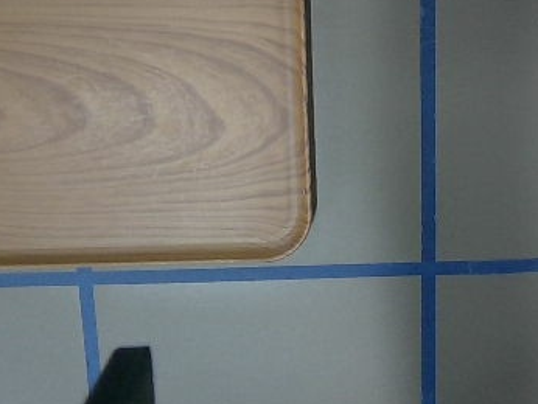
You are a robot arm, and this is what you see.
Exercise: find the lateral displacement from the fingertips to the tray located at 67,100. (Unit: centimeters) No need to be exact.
Left 18 centimeters.
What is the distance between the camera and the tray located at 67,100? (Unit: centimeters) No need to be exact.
48 centimeters.
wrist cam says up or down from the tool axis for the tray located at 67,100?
Up.
